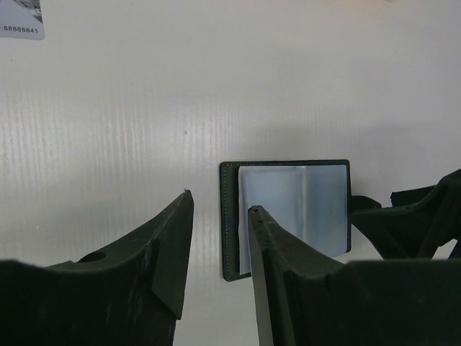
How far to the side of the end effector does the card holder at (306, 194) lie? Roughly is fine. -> Right 79 millimeters.
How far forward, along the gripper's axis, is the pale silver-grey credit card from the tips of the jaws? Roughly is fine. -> 108 millimeters.
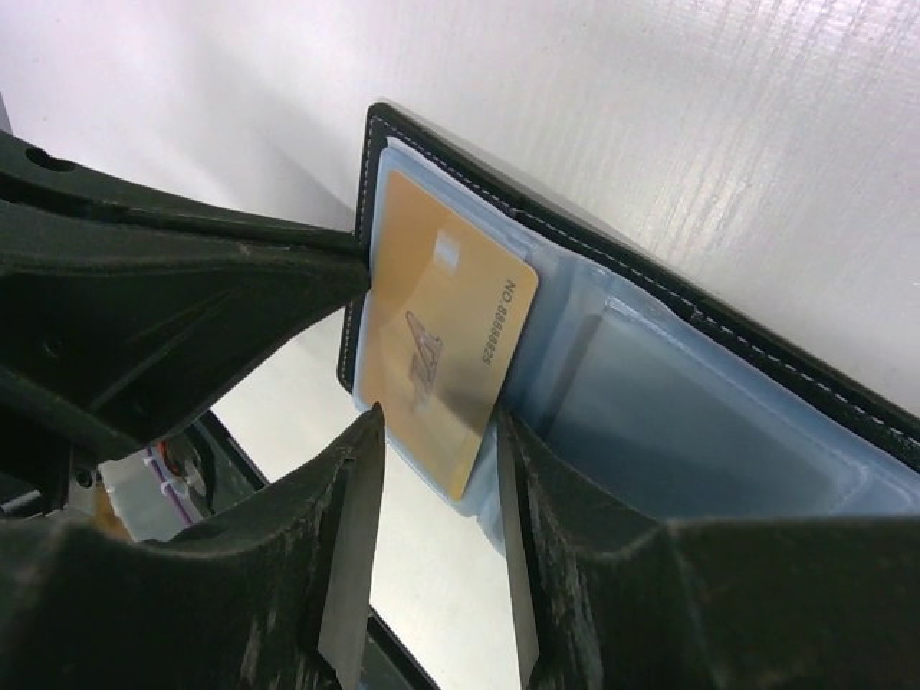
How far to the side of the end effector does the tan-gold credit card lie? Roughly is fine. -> Right 3 millimeters.
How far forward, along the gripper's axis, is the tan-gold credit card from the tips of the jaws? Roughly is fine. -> 22 millimeters.
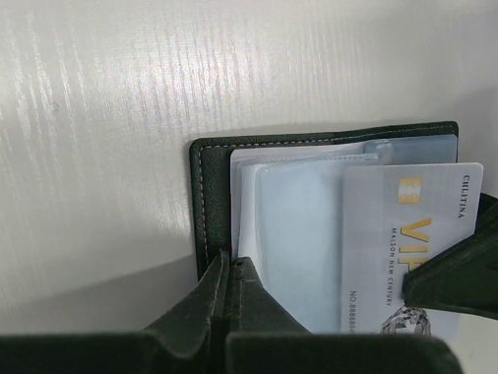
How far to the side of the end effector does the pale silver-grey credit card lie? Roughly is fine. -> Right 69 millimeters.
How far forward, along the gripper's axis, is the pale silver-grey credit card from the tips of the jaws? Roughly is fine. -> 20 millimeters.
